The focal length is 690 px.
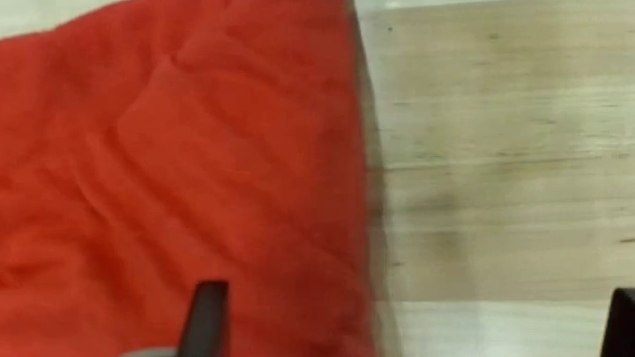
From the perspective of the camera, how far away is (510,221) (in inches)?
9.90

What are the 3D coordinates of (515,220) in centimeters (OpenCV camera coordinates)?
(7.2, 1.5, 25.1)

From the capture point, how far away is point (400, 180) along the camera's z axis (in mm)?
256

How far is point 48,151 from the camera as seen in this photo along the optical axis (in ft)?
0.901

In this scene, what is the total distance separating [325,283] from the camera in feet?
0.838

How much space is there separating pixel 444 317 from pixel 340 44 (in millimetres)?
109

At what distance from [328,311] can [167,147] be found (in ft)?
0.286

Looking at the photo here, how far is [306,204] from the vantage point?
0.253 metres

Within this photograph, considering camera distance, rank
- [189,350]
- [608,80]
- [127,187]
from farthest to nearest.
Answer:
[127,187]
[608,80]
[189,350]

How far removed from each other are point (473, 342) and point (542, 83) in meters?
0.099

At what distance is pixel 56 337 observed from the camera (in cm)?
27.2

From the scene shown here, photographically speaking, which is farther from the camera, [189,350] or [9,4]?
[9,4]

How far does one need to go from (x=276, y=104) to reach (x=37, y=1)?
0.105m

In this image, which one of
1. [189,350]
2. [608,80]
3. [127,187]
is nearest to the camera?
[189,350]

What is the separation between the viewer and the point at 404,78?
0.250 m

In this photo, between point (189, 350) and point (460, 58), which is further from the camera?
point (460, 58)

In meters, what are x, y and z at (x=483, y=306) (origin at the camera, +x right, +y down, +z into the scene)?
(0.062, 0.048, 0.258)

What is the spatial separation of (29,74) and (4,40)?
1.8 centimetres

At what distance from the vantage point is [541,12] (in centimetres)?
23.9

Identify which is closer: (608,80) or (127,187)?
(608,80)

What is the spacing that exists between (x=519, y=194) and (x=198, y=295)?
0.478 ft

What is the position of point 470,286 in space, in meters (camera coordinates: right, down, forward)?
(0.058, 0.041, 0.258)

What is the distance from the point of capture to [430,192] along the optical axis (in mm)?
255
